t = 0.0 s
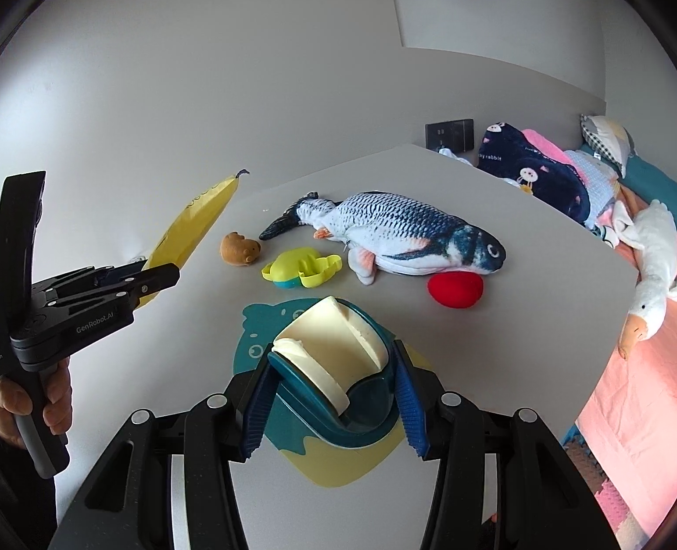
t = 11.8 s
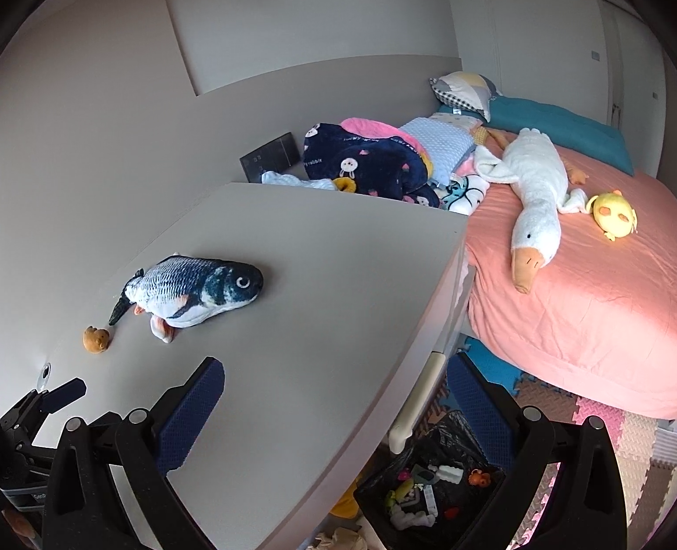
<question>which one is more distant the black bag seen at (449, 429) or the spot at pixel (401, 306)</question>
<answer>black bag seen at (449, 429)</answer>
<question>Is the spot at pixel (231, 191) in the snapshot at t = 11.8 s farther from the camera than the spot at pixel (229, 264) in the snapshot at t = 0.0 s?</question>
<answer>Yes</answer>
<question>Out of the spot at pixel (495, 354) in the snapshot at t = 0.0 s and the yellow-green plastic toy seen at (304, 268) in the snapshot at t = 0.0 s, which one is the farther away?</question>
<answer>yellow-green plastic toy seen at (304, 268) in the snapshot at t = 0.0 s</answer>
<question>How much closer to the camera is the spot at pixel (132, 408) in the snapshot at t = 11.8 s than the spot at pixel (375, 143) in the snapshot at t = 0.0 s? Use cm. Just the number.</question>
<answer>29.0</answer>
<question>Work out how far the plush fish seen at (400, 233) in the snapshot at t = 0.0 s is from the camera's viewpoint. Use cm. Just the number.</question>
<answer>22.3</answer>
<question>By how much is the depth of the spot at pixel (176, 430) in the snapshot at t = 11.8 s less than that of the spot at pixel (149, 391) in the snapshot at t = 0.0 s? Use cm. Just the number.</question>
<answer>12.3</answer>
